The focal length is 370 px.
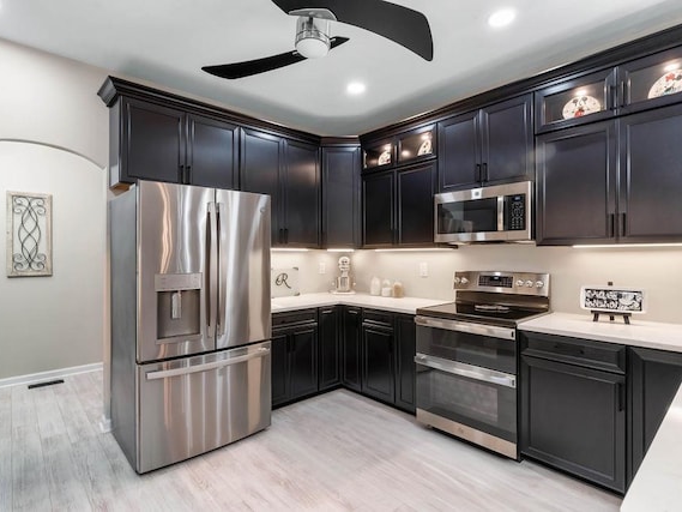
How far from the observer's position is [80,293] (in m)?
4.49

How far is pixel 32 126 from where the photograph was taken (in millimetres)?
2612

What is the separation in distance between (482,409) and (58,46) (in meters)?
3.97

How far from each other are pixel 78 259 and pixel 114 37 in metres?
3.02

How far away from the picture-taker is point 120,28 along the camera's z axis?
241 cm

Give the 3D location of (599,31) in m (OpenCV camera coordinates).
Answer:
(1.74, -1.50, 2.48)

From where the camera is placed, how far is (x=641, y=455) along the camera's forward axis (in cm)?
198

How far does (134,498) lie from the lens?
2106 millimetres

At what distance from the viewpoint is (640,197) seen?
2.24 metres

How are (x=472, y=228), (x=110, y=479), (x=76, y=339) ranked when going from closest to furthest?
(x=110, y=479) → (x=472, y=228) → (x=76, y=339)

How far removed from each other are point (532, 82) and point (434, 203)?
1.13 metres

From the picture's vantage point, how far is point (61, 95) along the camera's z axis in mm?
2732

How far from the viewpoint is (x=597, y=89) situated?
94.2 inches

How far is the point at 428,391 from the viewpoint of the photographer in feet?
9.51

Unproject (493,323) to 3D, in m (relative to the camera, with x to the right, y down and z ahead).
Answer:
(1.04, 0.46, 2.51)

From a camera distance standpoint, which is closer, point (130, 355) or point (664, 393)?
point (664, 393)

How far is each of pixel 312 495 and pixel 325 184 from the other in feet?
9.27

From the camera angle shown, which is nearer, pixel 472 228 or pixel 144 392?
pixel 144 392

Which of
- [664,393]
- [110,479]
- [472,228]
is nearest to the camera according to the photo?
[664,393]

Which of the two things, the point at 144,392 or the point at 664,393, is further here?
the point at 144,392

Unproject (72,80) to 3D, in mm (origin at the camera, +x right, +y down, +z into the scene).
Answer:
(-2049, -1336, 2777)

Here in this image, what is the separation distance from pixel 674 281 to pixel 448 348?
1.46 metres

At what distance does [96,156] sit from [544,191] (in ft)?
11.2
